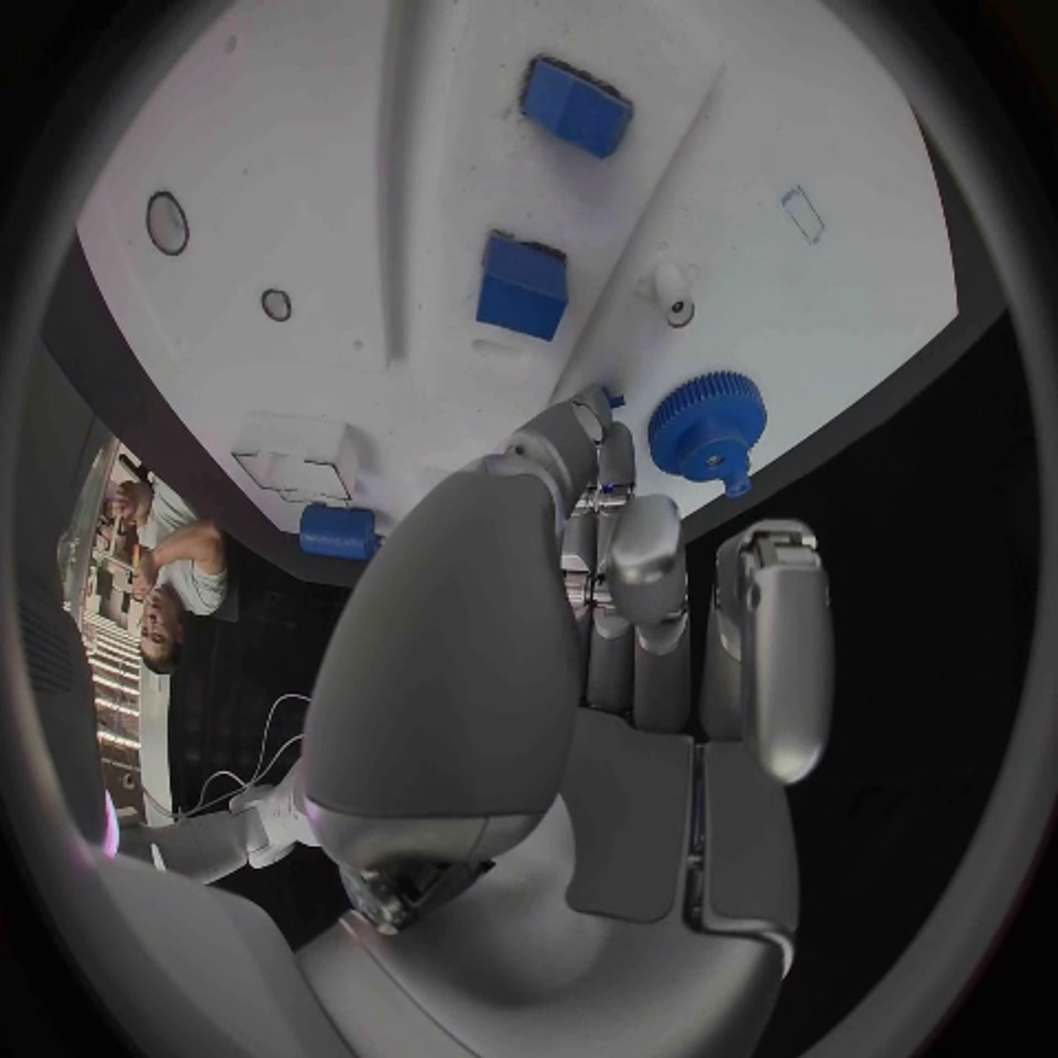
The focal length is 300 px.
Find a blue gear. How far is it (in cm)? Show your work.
Position in the image: (706, 428)
Endpoints: (694, 478), (719, 373)
Apparent span = √((719 − 694)² + (478 − 373)²) = 108 px
Actual span ≈ 4.8 cm
Depth = focal length × actual span / apparent span = 300 × 4.8 / 108 = 13.3 cm
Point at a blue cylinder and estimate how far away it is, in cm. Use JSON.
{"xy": [325, 530], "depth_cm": 20.2}
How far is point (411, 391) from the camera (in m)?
0.120
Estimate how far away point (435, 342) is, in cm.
9.5
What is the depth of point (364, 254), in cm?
6.4
